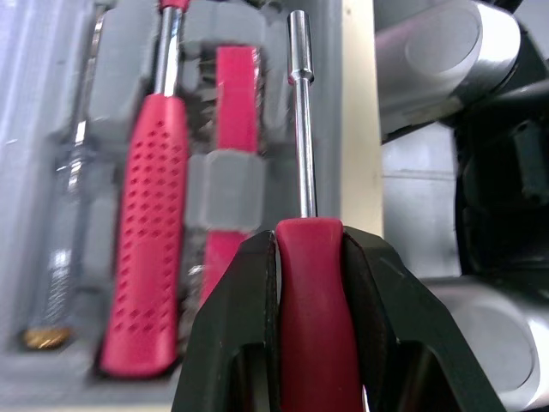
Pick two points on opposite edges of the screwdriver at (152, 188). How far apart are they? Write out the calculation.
Physical size: about 2.1 cm
Edges: (124, 184), (184, 193)
Size in pixels = sqrt((184 - 124)^2 + (193 - 184)^2) = 61 px
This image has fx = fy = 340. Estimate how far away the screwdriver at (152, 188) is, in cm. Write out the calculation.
Distance from the camera = focal length * physical size / size in pixels = 340 * 2.1 / 61 = 11.7 cm
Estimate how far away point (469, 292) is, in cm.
23.7
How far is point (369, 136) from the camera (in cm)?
16.0
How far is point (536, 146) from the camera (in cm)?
21.9
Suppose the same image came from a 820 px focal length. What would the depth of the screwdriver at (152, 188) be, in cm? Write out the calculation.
Distance from the camera = focal length * physical size / size in pixels = 820 * 2.1 / 61 = 28.2 cm
